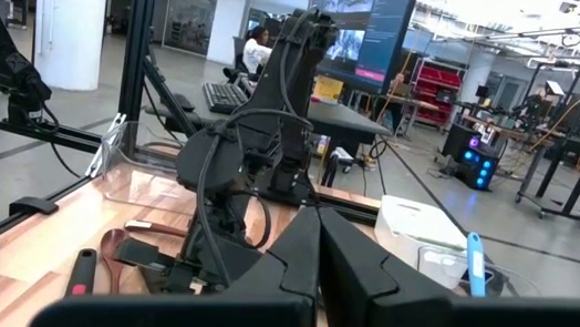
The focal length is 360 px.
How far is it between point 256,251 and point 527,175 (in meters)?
5.387

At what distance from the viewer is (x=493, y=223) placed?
3.613 metres

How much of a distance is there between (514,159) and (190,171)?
5984 mm

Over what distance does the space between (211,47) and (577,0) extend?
15.975 feet

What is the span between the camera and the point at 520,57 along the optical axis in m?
5.075

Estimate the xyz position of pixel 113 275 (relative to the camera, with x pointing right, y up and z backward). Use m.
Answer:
(-0.225, -0.142, -0.454)

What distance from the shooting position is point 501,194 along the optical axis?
4.771 meters

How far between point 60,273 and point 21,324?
0.272 feet

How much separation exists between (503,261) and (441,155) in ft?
8.838

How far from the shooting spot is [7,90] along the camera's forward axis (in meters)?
0.753

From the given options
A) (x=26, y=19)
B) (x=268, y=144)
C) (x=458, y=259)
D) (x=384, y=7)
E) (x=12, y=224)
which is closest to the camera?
(x=268, y=144)

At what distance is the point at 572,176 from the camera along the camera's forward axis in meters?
5.237

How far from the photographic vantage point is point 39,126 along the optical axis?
0.806 metres

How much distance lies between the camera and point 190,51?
5208 millimetres

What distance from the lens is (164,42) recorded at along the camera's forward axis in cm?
514.1

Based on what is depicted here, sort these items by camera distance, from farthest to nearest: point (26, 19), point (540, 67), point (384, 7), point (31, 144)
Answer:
point (540, 67) > point (26, 19) > point (31, 144) > point (384, 7)

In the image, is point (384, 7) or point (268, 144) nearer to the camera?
point (268, 144)

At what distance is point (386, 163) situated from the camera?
4747mm

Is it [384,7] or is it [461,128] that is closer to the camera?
[384,7]

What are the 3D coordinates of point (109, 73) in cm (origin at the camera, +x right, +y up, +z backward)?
(-258.6, 128.1, -507.2)

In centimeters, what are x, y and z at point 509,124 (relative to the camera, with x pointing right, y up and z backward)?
(297.8, 52.6, -490.9)

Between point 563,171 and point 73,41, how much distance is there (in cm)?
663.7

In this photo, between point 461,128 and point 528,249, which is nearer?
point 528,249
